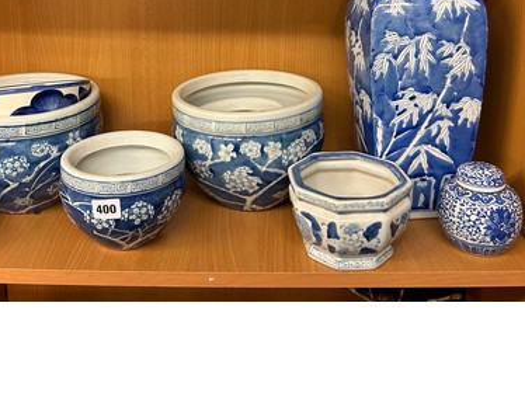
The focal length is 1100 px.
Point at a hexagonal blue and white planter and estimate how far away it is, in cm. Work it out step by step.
Location: (350, 208)
Edge pixels: (296, 163), (392, 247)
Apparent size = sqrt((392 - 296)**2 + (247 - 163)**2) = 128 px
True size ~ 14.4 cm
Depth = focal length * true size / apparent size = 1100 * 14.4 / 128 = 123.8 cm
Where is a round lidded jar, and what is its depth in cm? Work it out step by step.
Location: (480, 209)
Edge pixels: (462, 164), (497, 254)
Apparent size = sqrt((497 - 462)**2 + (254 - 164)**2) = 97 px
True size ~ 11.2 cm
Depth = focal length * true size / apparent size = 1100 * 11.2 / 97 = 127.0 cm
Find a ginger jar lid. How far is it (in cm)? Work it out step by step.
Location: (480, 176)
Edge pixels: (458, 171), (506, 181)
Apparent size = sqrt((506 - 458)**2 + (181 - 171)**2) = 49 px
True size ~ 5.7 cm
Depth = focal length * true size / apparent size = 1100 * 5.7 / 49 = 128.0 cm
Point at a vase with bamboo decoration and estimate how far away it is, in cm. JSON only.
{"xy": [416, 55], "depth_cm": 130.8}
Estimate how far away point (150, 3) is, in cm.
152.4
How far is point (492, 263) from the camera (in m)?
1.270
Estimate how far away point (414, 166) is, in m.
1.353
